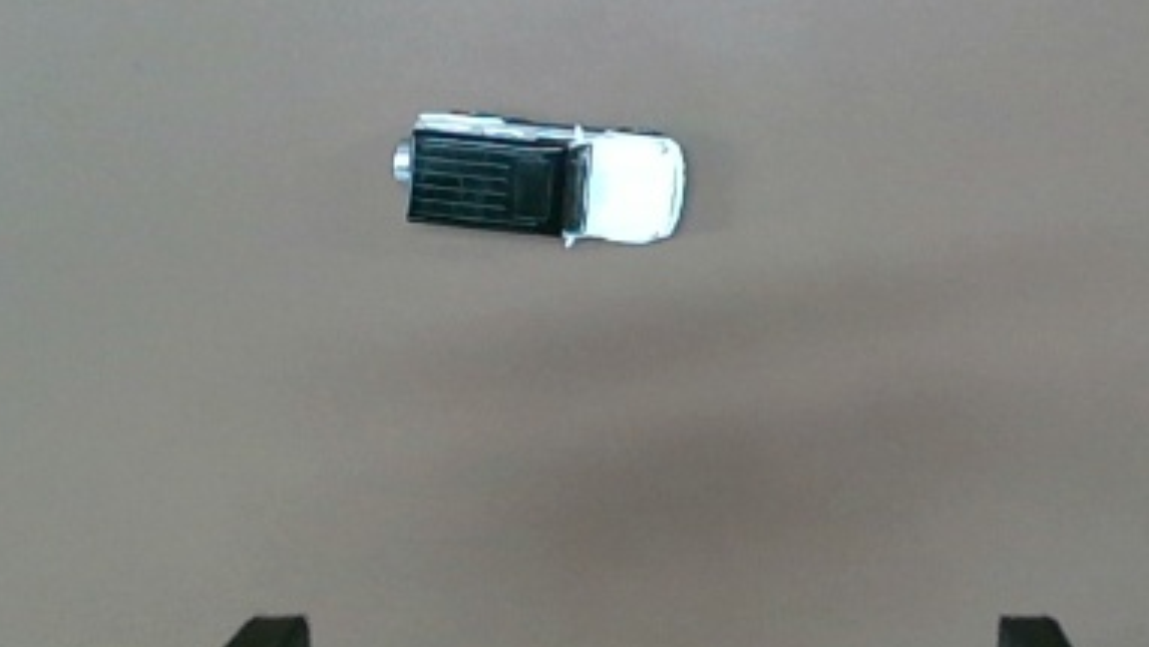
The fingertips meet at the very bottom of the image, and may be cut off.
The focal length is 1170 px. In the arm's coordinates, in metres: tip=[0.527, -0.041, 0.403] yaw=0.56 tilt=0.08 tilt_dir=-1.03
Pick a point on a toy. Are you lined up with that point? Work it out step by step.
Toy: pixel (539, 182)
Where the gripper would land: (711, 185)
Offset right in the picture ~ -0.076 m
Offset up in the picture ~ 0.011 m
Picture right, in the arm's axes = (cos(yaw), sin(yaw)) = (cos(0.56), sin(0.56)) = (0.847, 0.531)
Picture up, in the arm's axes = (-sin(yaw), cos(yaw)) = (-0.531, 0.847)
Move = offset right * picture right + offset up * picture up = -0.076 * (0.847, 0.531) + 0.011 * (-0.531, 0.847) = (-0.070, -0.031) m
Goal = tip + move = (0.527, -0.041) + (-0.070, -0.031) = (0.457, -0.072) m
Distance to move = sqrt((-0.070)**2 + (-0.031)**2) = 0.077 m
Lined up (within 0.02 m)? 0.077 >= 0.02, so no
